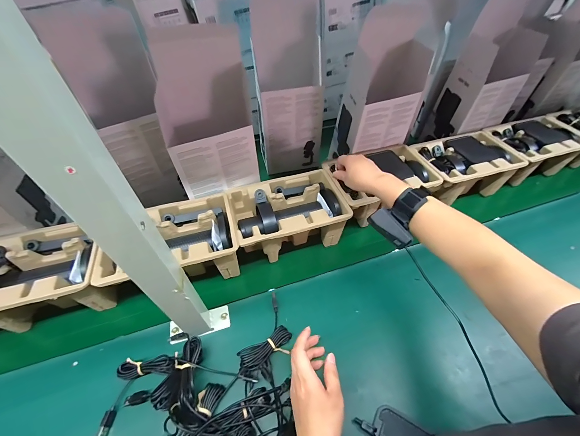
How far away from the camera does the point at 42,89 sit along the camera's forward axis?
14.5 cm

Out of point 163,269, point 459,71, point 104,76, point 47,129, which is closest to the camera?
point 47,129

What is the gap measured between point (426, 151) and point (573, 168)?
0.51 metres

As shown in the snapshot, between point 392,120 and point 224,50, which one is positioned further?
point 392,120

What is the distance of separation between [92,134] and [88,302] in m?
0.37

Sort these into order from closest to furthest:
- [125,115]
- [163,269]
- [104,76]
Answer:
1. [163,269]
2. [104,76]
3. [125,115]

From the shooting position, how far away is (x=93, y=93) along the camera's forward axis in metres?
0.50

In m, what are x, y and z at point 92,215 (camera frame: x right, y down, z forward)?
(-0.154, -0.002, 0.200)

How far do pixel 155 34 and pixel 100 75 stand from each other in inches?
7.64

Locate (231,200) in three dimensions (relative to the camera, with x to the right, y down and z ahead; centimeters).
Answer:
(-11.9, -3.6, 51.5)

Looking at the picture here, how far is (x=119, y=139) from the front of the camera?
47.3 centimetres

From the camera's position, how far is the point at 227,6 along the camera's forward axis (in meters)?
0.57

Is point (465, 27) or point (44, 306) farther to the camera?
point (465, 27)

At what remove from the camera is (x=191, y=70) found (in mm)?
449

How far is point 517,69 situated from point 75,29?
0.96 meters

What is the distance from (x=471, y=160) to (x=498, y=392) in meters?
0.46

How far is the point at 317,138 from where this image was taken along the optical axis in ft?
2.19

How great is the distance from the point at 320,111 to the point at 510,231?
531mm

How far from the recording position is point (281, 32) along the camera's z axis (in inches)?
22.19

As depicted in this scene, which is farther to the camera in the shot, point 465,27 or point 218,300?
point 465,27

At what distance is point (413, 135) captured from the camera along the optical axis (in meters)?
0.82

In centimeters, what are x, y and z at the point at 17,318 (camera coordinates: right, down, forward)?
(-45.2, 16.7, 42.4)

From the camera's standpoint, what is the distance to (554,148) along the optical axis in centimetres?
62.0
